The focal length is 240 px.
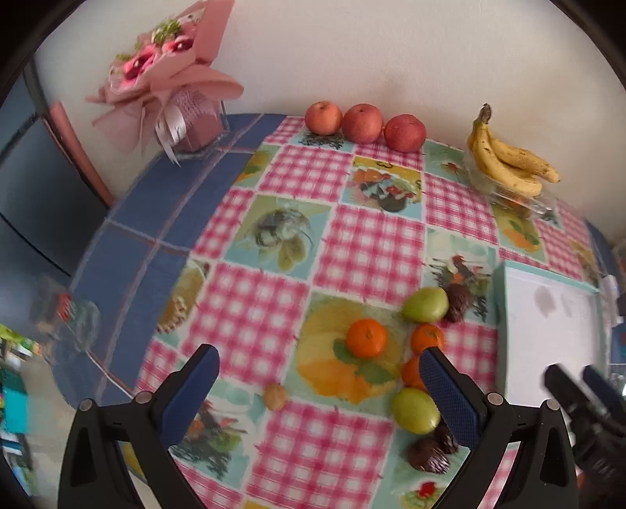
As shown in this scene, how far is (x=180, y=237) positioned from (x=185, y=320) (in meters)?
0.13

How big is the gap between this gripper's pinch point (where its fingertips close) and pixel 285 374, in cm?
11.9

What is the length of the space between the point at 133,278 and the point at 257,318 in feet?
0.70

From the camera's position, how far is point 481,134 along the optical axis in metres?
0.26

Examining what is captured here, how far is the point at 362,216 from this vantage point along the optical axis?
1.009ft

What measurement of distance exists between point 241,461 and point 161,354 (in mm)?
153

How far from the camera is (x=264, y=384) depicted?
8.69 inches

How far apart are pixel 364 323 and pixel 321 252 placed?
106 millimetres

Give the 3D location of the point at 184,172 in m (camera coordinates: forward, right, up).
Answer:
(0.379, -0.253, 0.198)

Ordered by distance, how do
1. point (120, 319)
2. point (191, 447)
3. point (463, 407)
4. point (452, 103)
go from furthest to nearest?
point (452, 103), point (120, 319), point (191, 447), point (463, 407)

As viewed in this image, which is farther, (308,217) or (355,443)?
(308,217)

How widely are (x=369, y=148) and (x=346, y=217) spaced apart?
0.591 ft

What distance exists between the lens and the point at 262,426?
0.660ft

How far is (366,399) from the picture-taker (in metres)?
0.21

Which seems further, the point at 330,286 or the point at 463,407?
the point at 330,286

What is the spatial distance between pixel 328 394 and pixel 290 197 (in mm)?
259

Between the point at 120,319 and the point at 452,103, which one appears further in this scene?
the point at 452,103

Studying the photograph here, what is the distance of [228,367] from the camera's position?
22.9 centimetres

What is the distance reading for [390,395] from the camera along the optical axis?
0.693 feet

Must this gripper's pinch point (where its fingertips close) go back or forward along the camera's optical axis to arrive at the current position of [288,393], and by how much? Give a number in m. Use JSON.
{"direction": "forward", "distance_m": 0.086}

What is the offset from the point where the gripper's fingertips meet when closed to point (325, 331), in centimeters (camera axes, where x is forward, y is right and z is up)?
(11.4, 0.9, -2.3)

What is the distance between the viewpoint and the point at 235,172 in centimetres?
36.3

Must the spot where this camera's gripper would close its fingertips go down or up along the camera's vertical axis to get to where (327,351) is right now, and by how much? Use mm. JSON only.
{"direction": "down", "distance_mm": 42}

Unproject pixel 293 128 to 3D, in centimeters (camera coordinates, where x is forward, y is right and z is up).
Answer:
(42.3, -4.8, 30.0)

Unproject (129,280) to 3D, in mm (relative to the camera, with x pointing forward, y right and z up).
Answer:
(279, -281, -8)

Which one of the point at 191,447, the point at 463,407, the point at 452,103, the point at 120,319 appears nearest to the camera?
the point at 463,407

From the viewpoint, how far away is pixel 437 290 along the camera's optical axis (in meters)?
0.23
